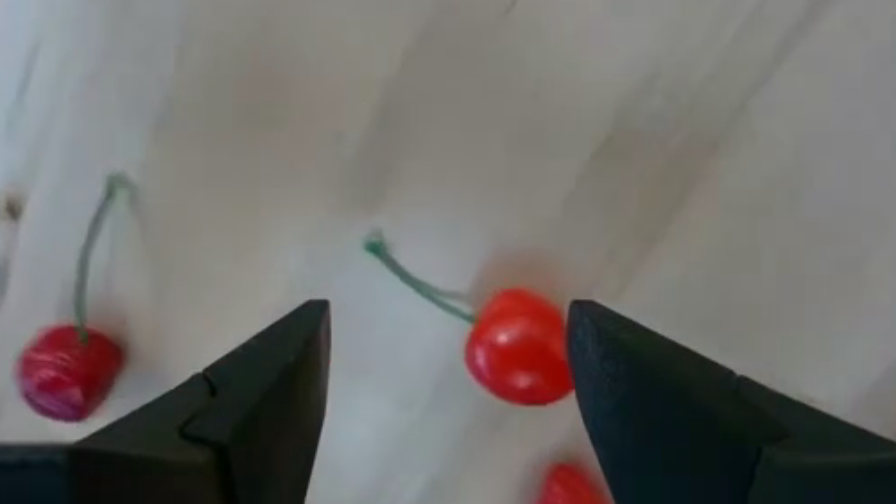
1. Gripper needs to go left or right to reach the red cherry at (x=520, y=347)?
Right
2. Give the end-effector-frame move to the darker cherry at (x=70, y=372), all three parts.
Left 0.09 m; down 0.02 m; forward 0.02 m
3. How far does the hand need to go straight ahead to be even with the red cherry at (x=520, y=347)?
0.01 m
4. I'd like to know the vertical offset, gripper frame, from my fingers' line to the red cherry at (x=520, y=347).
Down 0.01 m
